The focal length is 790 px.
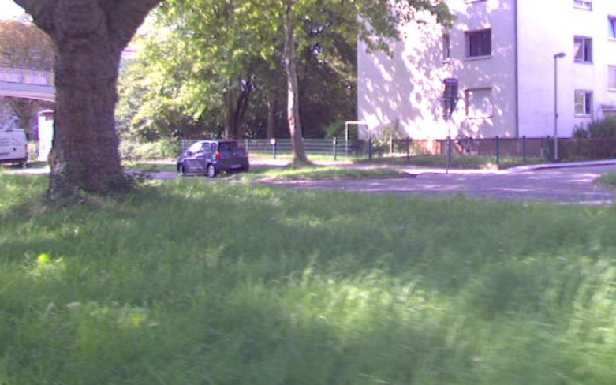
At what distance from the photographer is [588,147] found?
34345 mm

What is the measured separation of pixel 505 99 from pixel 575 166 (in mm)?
5259

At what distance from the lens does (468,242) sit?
7326 mm

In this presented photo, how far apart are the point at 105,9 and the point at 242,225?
14.4 ft

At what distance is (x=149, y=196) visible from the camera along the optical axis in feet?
38.1

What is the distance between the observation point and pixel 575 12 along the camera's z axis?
1516 inches

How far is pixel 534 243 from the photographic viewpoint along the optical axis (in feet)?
22.4

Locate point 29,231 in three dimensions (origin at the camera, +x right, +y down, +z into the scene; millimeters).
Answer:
(-3128, 410, 9760)

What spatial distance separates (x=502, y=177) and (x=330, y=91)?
29005 millimetres

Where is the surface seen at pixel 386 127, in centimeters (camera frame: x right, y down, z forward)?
(428, -342, 4226)

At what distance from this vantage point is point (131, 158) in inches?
496

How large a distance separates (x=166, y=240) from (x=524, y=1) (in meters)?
31.1

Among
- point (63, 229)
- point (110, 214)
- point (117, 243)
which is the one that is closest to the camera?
point (117, 243)

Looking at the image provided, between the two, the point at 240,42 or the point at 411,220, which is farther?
the point at 240,42

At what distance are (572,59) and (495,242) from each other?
34.1m

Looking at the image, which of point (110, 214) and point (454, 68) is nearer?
point (110, 214)

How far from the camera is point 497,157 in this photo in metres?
36.5

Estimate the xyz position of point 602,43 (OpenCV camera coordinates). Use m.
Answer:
(15.77, -7.72, 40.05)

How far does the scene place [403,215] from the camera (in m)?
9.56

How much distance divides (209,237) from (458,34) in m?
32.0

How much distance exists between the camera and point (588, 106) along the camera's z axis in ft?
129

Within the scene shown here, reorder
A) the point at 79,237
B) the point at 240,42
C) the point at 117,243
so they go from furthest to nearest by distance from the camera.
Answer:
the point at 240,42 > the point at 79,237 > the point at 117,243

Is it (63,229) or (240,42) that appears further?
(240,42)
